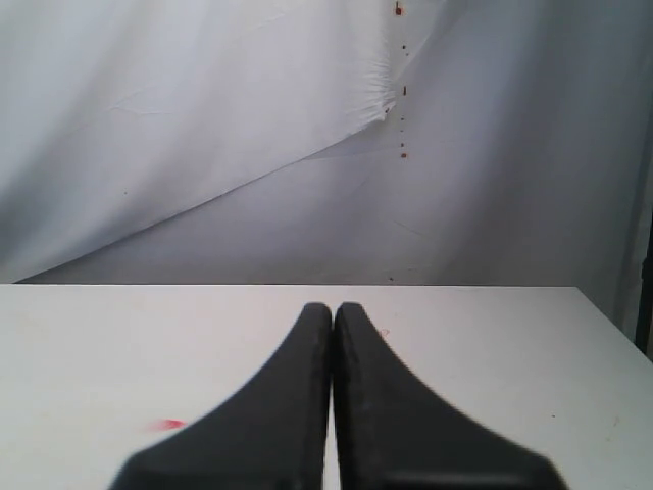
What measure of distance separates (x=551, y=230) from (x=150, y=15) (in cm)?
68.8

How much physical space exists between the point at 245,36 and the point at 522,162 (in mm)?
460

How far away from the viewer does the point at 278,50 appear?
0.731 m

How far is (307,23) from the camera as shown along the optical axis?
0.722 meters

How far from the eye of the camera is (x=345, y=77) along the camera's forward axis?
74.7 cm

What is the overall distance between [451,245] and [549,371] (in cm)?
36.2

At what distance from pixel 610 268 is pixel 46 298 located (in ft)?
2.760

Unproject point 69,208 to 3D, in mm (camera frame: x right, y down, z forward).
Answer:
(-389, -24, 772)

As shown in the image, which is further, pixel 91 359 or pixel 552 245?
pixel 552 245

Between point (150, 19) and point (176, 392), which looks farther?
point (150, 19)

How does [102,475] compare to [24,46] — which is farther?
[24,46]

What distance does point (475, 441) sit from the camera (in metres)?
0.062

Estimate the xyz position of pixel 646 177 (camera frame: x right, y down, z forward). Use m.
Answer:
(0.498, -0.074, 0.788)

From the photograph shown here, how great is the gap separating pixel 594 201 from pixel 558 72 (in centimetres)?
21.3

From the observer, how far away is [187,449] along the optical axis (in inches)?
2.32

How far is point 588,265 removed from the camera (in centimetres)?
83.9

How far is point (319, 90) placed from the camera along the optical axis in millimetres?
751

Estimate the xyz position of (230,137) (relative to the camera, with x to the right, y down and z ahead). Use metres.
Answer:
(-0.144, -0.133, 0.764)

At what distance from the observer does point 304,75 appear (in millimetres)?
743

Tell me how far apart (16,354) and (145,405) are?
0.170 m

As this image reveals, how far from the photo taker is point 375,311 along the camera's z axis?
1.928 feet
